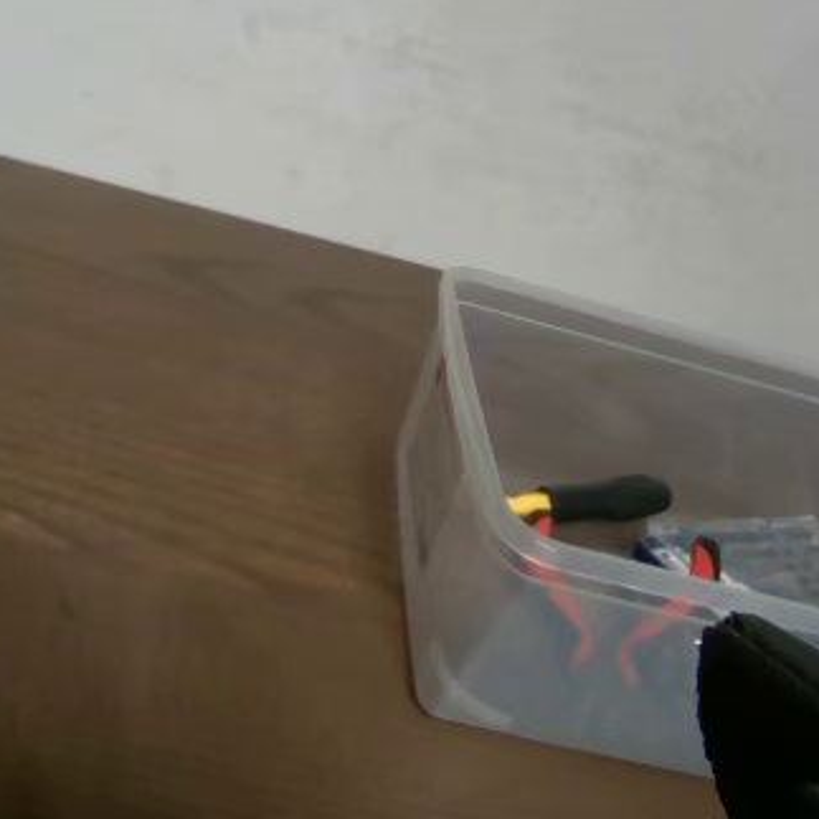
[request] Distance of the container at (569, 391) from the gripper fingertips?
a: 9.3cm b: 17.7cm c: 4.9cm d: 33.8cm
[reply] d
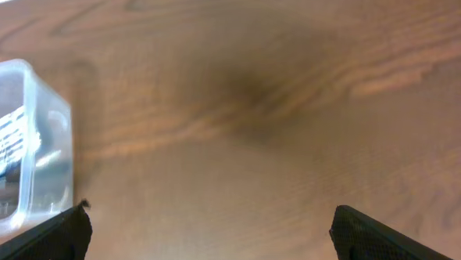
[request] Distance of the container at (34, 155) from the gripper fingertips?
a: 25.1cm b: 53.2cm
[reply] a
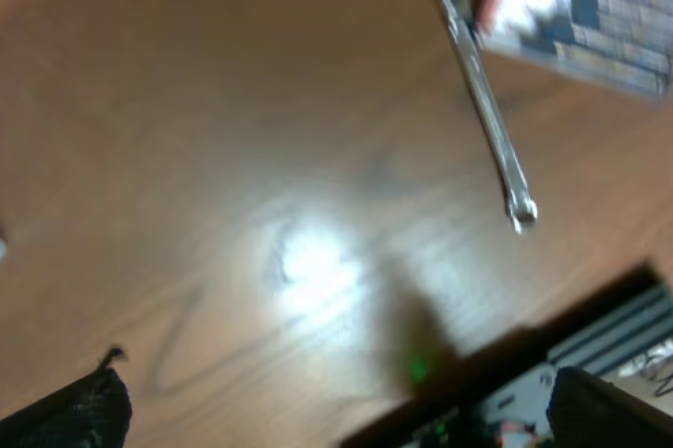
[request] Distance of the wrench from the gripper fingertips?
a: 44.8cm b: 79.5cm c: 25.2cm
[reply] c
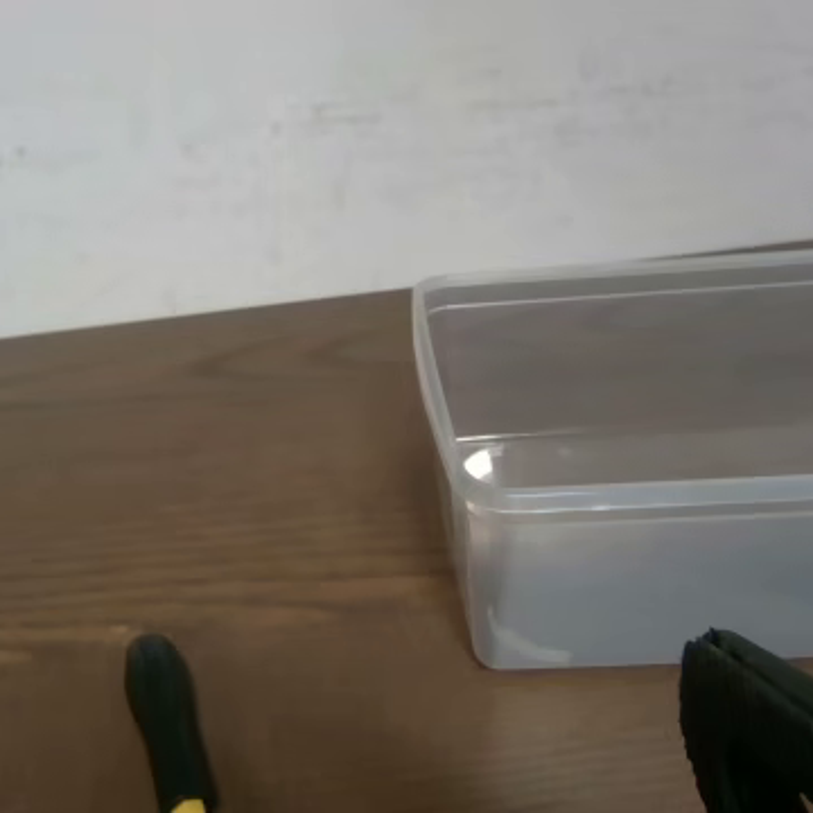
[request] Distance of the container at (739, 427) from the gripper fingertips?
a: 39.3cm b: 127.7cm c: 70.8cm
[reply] a
